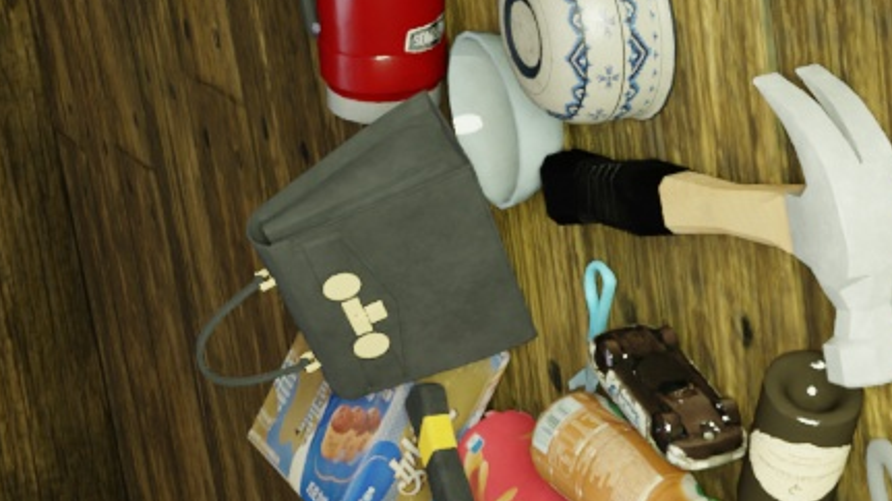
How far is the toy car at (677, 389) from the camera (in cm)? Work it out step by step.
Edge pixels: (603, 332), (737, 460)
Physical span ≈ 9.8 cm
Apparent span = √((737 - 603)² + (460 - 332)²) = 185 px
Focal length ≈ 1900 px
Distance = focal length · physical span / apparent span = 1900 · 9.8 / 185 = 100.6 cm
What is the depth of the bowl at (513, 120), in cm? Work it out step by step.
Edge pixels: (460, 33), (537, 191)
Physical span ≈ 10.4 cm
Apparent span = √((537 - 460)² + (191 - 33)²) = 176 px
Distance = focal length · physical span / apparent span = 1900 · 10.4 / 176 = 112.3 cm
